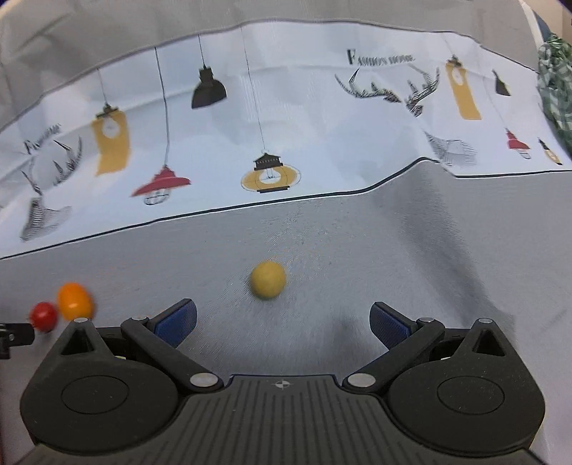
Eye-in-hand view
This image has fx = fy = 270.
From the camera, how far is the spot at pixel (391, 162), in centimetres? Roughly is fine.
About 27 cm.
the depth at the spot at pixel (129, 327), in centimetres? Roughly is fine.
It's 8 cm away.
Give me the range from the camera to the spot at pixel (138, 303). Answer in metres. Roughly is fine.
The camera is 0.20 m from the spot at pixel (138, 303).
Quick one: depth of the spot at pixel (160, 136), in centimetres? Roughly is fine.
35 cm.
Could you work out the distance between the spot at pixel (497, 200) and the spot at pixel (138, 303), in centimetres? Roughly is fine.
Around 39 cm, point to point.
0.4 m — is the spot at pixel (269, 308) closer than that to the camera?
Yep.
